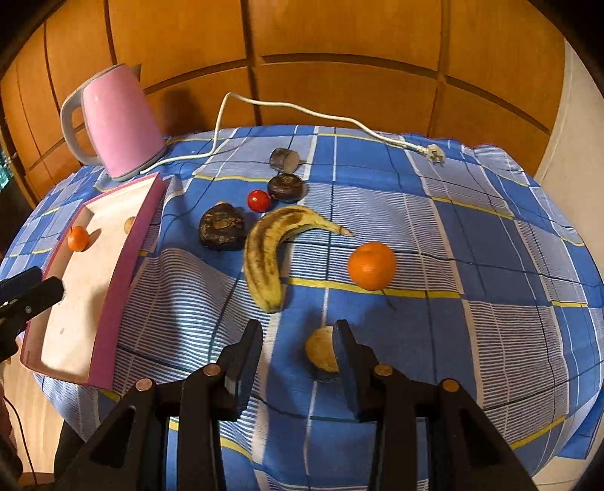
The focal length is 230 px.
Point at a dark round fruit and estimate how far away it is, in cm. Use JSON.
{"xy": [286, 188], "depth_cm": 25.9}
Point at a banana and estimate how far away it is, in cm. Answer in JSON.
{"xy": [286, 222], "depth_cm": 22.1}
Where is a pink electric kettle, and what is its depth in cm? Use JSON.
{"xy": [124, 135], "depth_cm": 29.4}
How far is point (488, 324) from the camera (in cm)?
16.0
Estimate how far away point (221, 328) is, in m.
0.15
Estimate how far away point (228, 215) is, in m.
0.22
